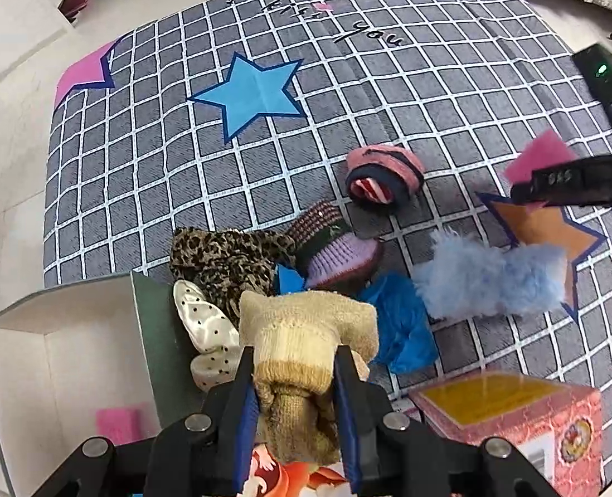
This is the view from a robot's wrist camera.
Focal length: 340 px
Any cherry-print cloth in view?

no

Where in the image can you see the grey checked rug? Answer "n/a" if you can't see it.

column 359, row 75

Locate the white open box and estimate the distance from the camera (inches). Answer "n/a" if you can't see it.

column 42, row 365, 11 in

Please compute the straight-line distance between the beige knitted sock at column 304, row 337 and the spot at column 249, row 136. Answer in inches. Answer in a sentence. Answer "n/a" if you can't see it.

The distance of the beige knitted sock at column 304, row 337 from the spot at column 249, row 136 is about 11 in.

If I'm looking through this camera, how far away is the red patterned box at column 515, row 421 in inches? Answer in a sentence. Answer "n/a" if you can't see it.

Relative to the camera, the red patterned box at column 515, row 421 sits at a depth of 5 in.

